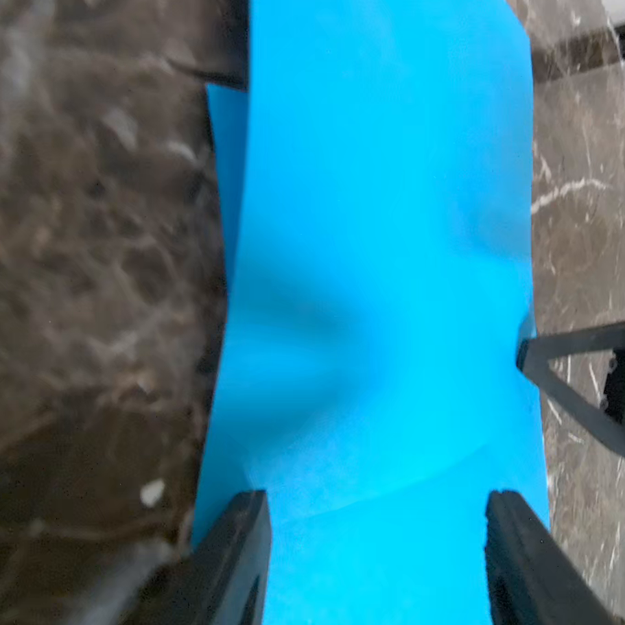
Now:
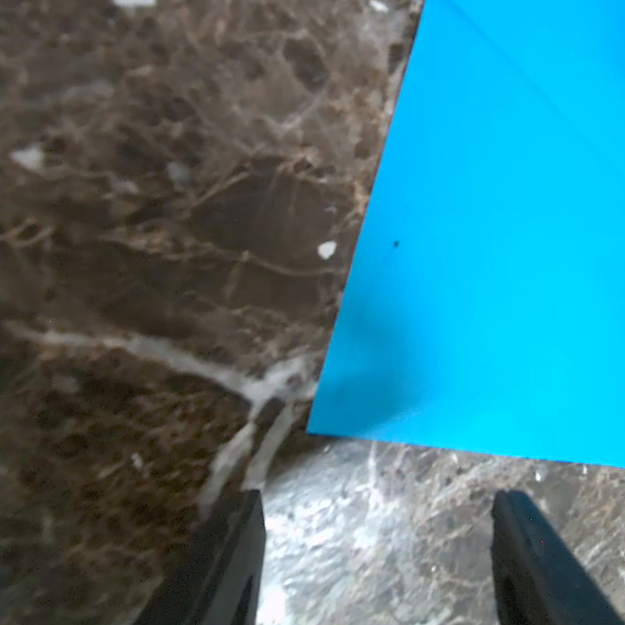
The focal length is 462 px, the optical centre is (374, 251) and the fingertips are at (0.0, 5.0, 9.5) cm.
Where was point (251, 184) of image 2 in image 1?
[57, 428]
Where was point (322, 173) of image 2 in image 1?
[156, 399]
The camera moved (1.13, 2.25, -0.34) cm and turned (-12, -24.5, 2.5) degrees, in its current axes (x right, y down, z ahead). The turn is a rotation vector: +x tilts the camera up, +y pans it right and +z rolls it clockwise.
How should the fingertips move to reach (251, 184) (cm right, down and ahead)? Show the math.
Match in image 1: (57, 428)
Lens distortion: small, but non-square pixels can throw off triangulation
Depth by eye: about 9.3 cm
Right of the camera = (x - centre x) * depth / focal length = (251 - 374) * 9.3 / 462 = -2.5 cm
Down from the camera = (y - centre y) * depth / focal length = (184 - 251) * 9.3 / 462 = -1.3 cm
Offset = (right, down, depth) - fingertips = (-2.5, -1.3, 9.3) - (0.0, 5.0, 9.5) = (-2.5, -6.3, -0.2) cm
Between the fingers? no
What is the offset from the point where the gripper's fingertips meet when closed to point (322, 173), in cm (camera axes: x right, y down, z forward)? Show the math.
Match in image 1: (156, 399)
Lens distortion: small, but non-square pixels can throw off triangulation
Depth by eye: about 10.0 cm
Right of the camera = (x - centre x) * depth / focal length = (322 - 374) * 10.0 / 462 = -1.1 cm
Down from the camera = (y - centre y) * depth / focal length = (173 - 251) * 10.0 / 462 = -1.7 cm
Offset = (right, down, depth) - fingertips = (-1.1, -1.7, 10.0) - (0.0, 5.0, 9.5) = (-1.1, -6.7, 0.5) cm
Between the fingers? no
